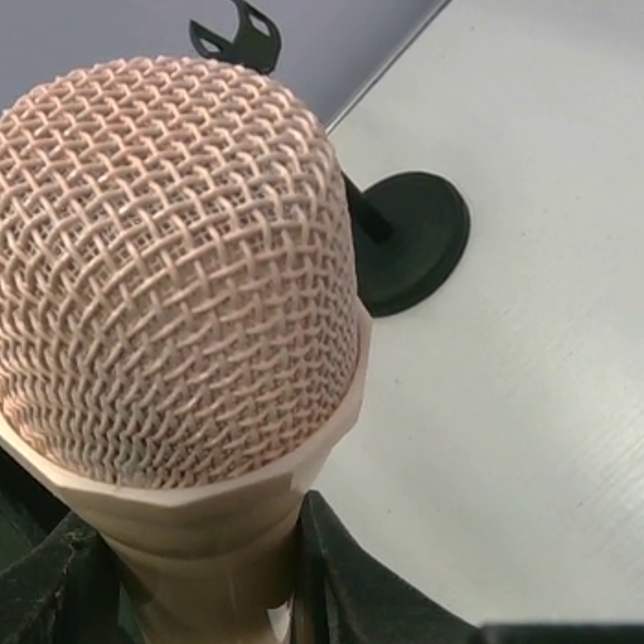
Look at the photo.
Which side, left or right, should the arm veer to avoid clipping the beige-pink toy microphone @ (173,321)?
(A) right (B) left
A
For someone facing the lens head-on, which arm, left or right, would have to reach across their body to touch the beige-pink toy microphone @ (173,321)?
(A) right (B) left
B
